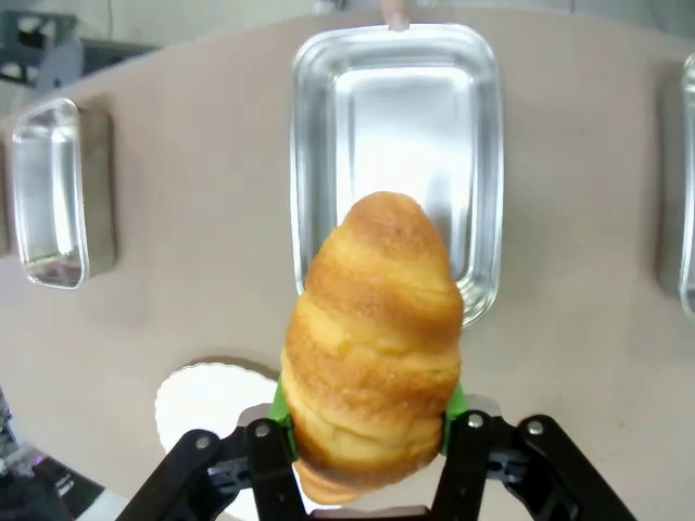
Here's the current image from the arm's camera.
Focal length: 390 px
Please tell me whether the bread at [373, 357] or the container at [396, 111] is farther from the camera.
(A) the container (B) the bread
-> (A)
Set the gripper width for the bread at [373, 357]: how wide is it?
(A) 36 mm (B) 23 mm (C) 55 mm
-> (C)
